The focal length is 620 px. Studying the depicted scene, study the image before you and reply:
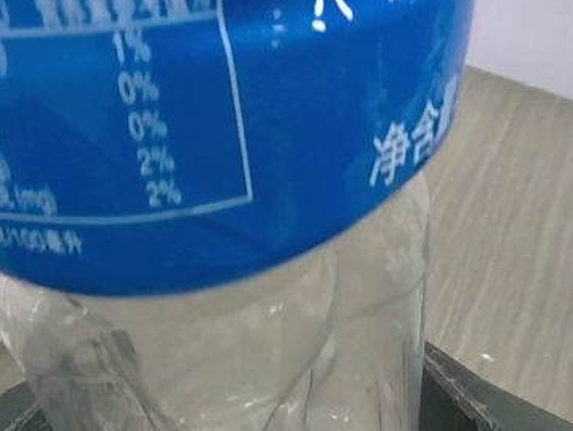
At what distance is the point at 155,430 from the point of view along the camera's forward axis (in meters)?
0.086

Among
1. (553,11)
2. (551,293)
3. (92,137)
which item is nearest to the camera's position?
(92,137)

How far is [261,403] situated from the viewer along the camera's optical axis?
87mm

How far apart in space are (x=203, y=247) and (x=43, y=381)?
4.3cm

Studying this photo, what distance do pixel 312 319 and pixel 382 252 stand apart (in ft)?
0.051

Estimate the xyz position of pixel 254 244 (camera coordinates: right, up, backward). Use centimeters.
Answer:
(-0.3, -0.3, -6.0)

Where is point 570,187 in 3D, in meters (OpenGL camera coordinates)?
(0.253, 0.024, -0.560)

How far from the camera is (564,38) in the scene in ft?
2.166

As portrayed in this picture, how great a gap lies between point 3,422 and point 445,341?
0.384m

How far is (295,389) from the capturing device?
0.089m

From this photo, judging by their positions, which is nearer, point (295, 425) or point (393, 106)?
point (393, 106)

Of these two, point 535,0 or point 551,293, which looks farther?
point 535,0

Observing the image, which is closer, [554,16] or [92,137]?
[92,137]

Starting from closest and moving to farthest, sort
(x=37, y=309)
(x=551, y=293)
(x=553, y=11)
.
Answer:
(x=37, y=309) < (x=551, y=293) < (x=553, y=11)

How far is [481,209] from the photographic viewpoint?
1.746ft

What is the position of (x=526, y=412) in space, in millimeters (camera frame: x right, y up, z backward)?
(37, -30, -94)

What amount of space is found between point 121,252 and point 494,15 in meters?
0.694

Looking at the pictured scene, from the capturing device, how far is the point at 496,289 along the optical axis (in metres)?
0.472

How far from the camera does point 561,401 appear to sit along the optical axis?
0.407 m

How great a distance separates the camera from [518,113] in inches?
24.98

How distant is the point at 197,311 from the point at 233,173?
0.028m

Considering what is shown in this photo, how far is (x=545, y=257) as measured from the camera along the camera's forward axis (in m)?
0.499

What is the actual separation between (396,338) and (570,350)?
15.36 inches
